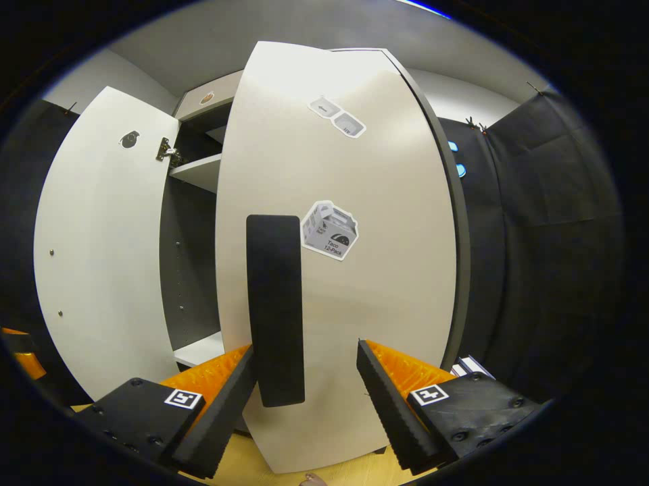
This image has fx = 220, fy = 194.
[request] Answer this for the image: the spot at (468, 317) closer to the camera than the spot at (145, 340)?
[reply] no
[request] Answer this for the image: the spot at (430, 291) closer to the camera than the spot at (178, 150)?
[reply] yes
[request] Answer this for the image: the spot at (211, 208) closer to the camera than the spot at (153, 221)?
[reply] no
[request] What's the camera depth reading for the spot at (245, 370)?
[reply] 10.3 centimeters
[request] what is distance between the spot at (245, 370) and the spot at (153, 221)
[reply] 35.7 centimeters
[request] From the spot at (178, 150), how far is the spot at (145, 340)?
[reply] 44.6 centimeters
